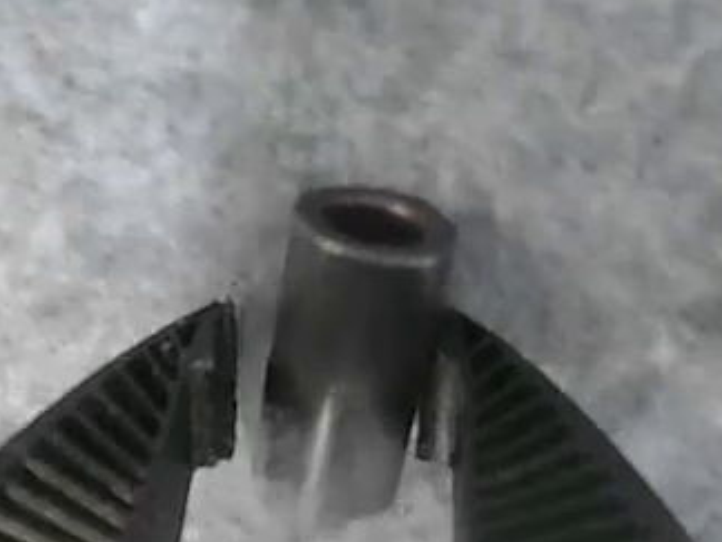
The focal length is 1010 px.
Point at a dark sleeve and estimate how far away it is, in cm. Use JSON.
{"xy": [366, 293], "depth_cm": 10.7}
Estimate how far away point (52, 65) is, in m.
0.115
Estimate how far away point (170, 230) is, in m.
0.122
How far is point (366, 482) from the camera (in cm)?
11.9
